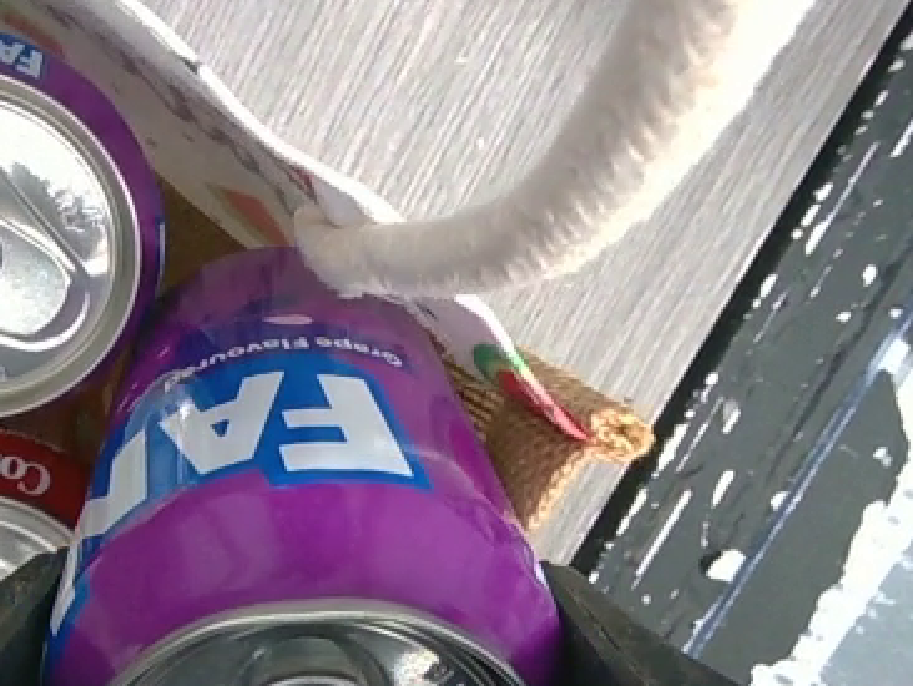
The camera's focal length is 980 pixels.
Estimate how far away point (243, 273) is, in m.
0.166
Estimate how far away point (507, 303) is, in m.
0.307
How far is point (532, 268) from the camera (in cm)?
9.0
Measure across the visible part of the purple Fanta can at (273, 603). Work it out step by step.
True span ≈ 5.8 cm
Edges: (60, 591), (558, 619)
Span in pixels = √((558 - 60)² + (619 - 591)²) = 499 px
